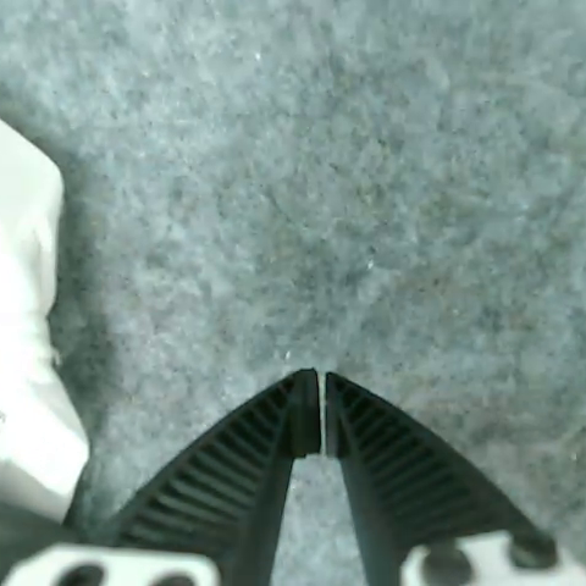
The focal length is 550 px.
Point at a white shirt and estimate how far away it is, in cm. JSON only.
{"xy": [5, 354], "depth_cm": 11.0}
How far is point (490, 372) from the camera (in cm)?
13.1
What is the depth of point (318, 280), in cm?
12.6
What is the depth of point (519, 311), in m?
0.127
